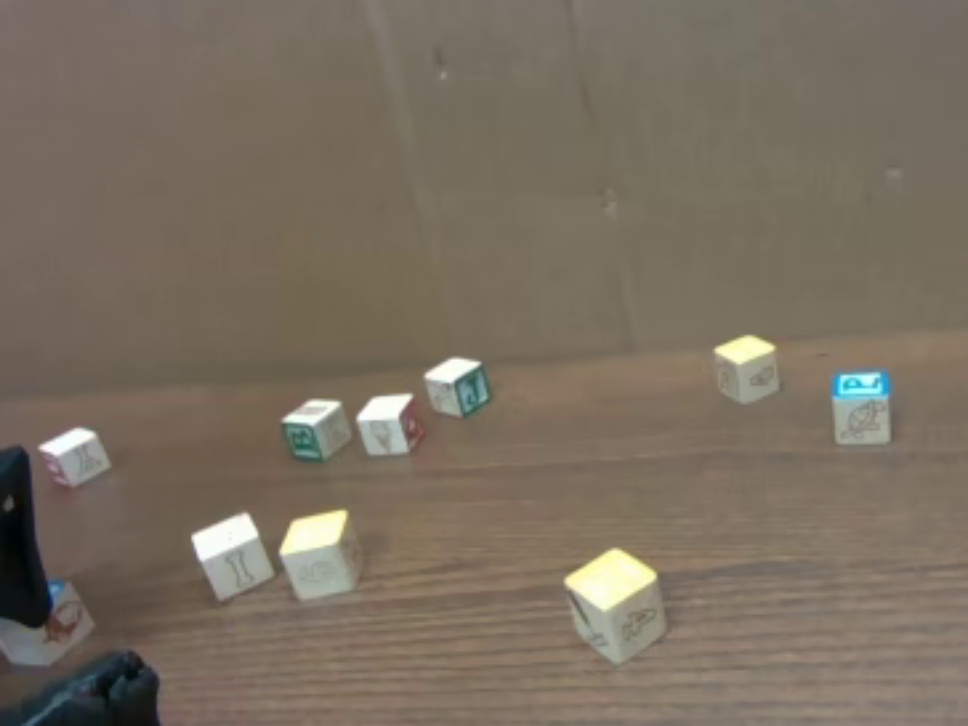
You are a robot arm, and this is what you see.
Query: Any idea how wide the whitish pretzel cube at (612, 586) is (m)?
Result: Around 0.04 metres
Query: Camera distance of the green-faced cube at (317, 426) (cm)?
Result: Around 57 centimetres
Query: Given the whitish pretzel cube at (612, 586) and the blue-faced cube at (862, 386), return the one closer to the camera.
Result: The whitish pretzel cube
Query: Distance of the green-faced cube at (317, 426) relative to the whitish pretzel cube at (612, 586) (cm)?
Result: Around 29 centimetres
